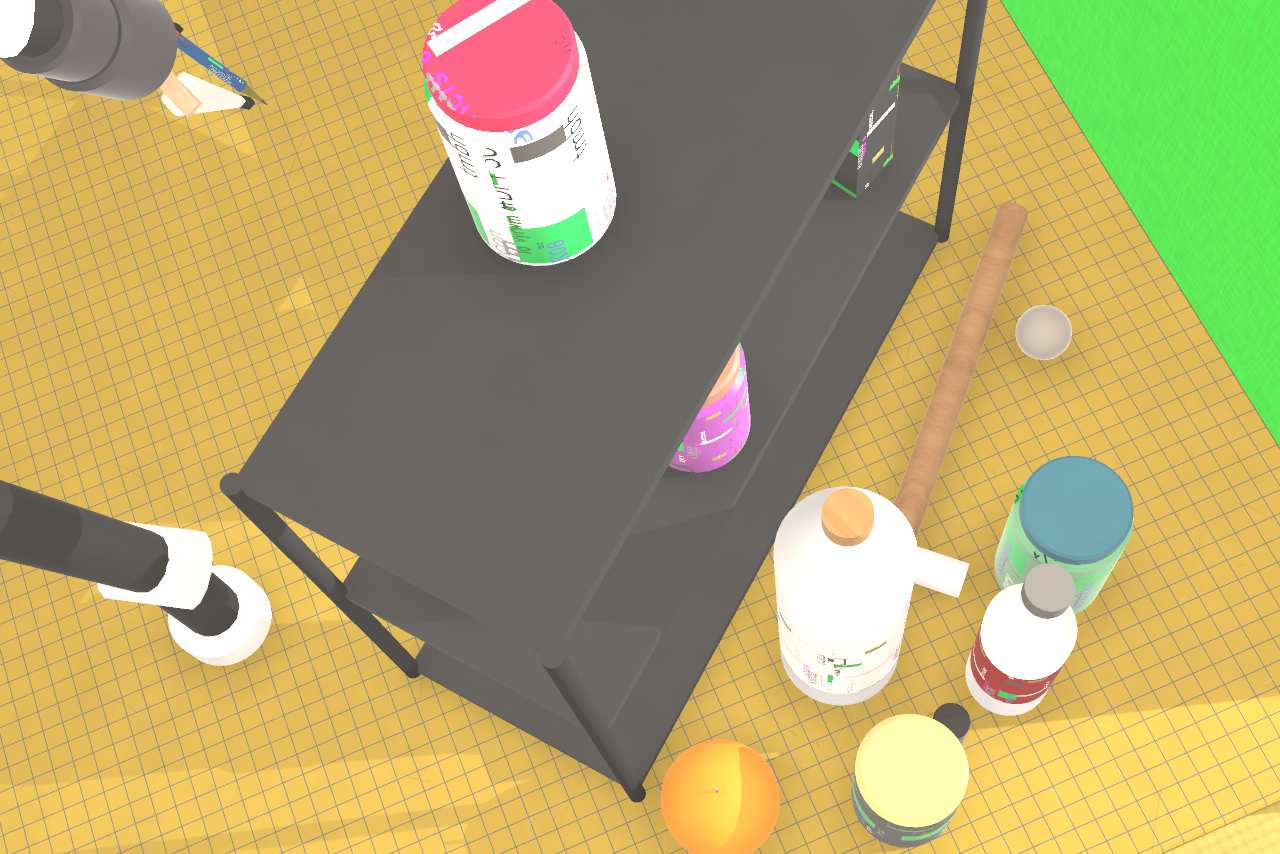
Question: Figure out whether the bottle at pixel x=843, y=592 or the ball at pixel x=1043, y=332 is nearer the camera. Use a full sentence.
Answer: Of the two, the ball at pixel x=1043, y=332 and the bottle at pixel x=843, y=592, the one nearest the camera is the bottle.

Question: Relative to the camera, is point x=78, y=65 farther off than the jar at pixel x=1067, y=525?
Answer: no

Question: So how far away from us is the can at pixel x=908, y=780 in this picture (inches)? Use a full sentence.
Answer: The camera is separated from the can at pixel x=908, y=780 by 41.7 inches.

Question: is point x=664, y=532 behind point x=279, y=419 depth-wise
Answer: yes

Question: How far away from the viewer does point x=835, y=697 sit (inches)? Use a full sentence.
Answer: The estimated depth of point x=835, y=697 from the camera is 46.0 inches.

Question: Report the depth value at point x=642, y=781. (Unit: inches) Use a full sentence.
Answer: Looking through the camera, point x=642, y=781 is about 46.5 inches away.

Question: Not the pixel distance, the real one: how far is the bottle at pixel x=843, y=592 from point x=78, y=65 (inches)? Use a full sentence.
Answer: distance from the bottle at pixel x=843, y=592 to point x=78, y=65 is roughly 21.1 inches

